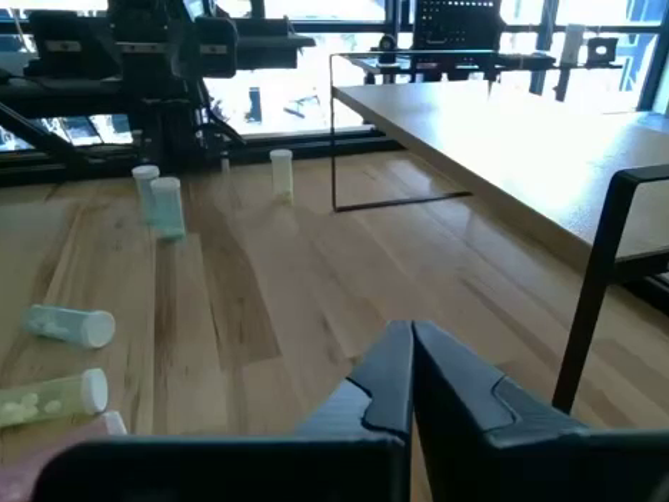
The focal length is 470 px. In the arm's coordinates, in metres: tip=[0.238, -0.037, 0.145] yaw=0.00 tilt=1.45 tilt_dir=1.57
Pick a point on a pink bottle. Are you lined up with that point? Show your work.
Pink bottle: at (12, 478)
Where the gripper would land if it went straight down: below the picture
Error right in the picture ≈ -0.205 m
Error up in the picture ≈ 0.079 m
Picture right, in the arm's axes = (cos(yaw), sin(yaw)) = (cos(0.00), sin(0.00)) = (1.000, 0.000)
Picture up, in the arm's axes = (-sin(yaw), cos(yaw)) = (0.000, 1.000)
Move = error right × picture right + error up × picture up = -0.205 × (1.000, 0.000) + 0.079 × (0.000, 1.000) = (-0.205, 0.079) m
New position = tip + move = (0.238, -0.037) + (-0.205, 0.079) = (0.033, 0.042) m
Length of the move = √((-0.205)² + 0.079²) = 0.220 m
Lined up (within 0.02 m)? 0.220 ≥ 0.02, so no
